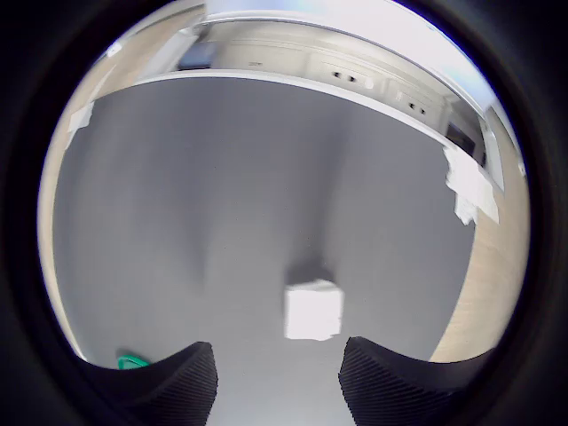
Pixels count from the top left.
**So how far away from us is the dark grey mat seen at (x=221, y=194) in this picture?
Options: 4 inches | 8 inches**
4 inches

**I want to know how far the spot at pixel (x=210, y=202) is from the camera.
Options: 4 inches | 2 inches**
4 inches

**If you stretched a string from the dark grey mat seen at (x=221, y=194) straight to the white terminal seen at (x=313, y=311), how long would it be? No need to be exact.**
3 inches

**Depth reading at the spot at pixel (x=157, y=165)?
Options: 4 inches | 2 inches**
4 inches

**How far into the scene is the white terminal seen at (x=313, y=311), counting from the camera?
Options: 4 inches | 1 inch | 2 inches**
4 inches

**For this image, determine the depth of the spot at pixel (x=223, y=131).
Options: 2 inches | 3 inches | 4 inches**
4 inches

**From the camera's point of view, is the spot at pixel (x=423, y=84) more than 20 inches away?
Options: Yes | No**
No

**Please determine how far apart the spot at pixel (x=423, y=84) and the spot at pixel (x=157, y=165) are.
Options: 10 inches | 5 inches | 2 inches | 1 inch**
10 inches

